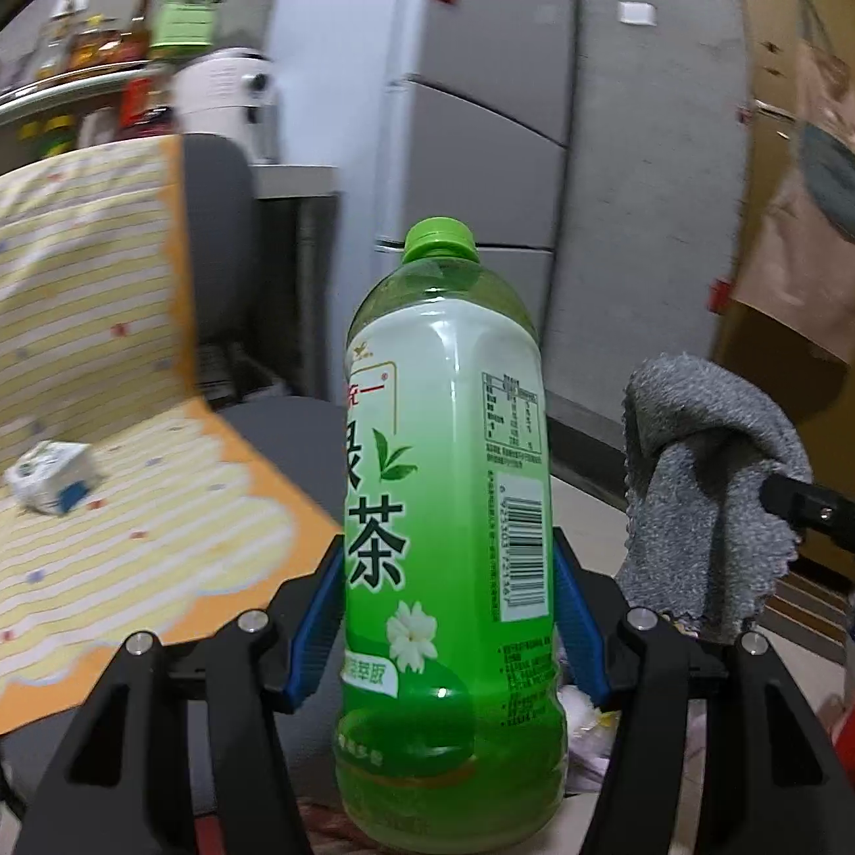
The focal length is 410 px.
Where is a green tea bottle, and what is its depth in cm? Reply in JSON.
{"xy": [448, 494], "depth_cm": 9.1}
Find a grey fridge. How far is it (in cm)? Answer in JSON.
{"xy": [487, 132], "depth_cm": 54.4}
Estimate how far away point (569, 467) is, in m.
1.169
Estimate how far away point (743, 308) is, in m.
0.650
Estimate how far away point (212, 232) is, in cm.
36.1
